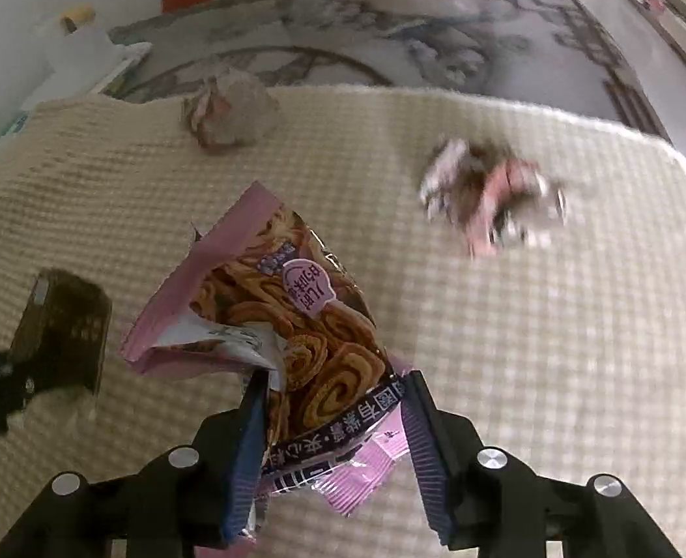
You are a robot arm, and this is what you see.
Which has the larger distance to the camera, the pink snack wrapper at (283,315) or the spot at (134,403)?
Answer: The spot at (134,403) lies farther out.
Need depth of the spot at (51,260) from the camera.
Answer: It's about 27.8 cm away.
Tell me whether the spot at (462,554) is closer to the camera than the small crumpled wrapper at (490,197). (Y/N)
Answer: Y
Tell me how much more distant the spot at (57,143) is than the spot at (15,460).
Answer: 15.1 cm.
